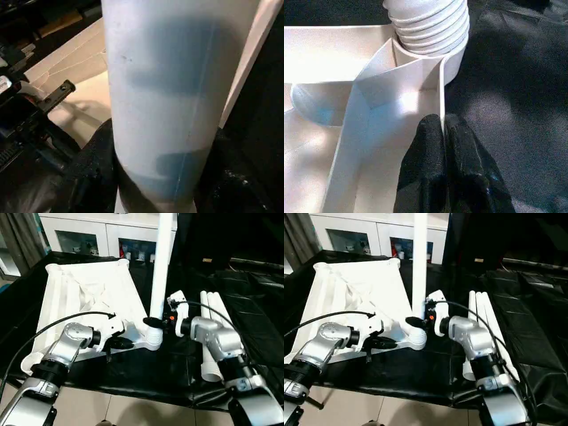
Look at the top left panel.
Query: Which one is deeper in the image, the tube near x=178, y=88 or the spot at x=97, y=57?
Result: The spot at x=97, y=57
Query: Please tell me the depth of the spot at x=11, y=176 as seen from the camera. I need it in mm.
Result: 217 mm
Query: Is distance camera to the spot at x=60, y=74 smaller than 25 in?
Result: Yes
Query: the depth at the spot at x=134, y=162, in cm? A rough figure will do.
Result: 7 cm
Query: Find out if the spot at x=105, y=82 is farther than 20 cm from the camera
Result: Yes
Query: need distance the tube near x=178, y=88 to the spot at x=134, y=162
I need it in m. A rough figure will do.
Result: 0.03 m
